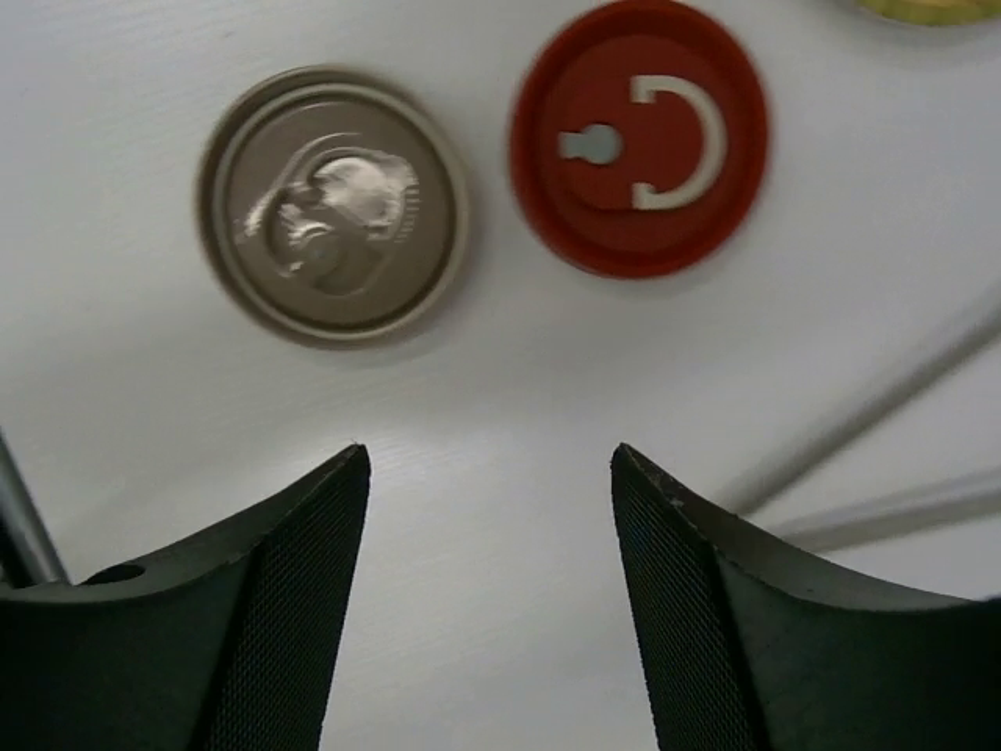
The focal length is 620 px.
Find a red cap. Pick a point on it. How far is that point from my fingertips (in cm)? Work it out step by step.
Where the fingertips would meet: pixel (485, 464), depth ≈ 14.9 cm
Red cap: pixel (642, 121), depth ≈ 26.1 cm
Forward = object depth - fingertip depth = 26.1 - 14.9 = 11.2 cm
Right of the fingertips ≈ 6.4 cm
Down from the fingertips ≈ -13.1 cm
Distance = √(forward² + right² + down²) = √(11.2² + 6.4² + (-13.1)²) = 18.4 cm
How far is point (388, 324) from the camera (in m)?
0.275
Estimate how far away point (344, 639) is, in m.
0.311
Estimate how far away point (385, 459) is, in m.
0.295
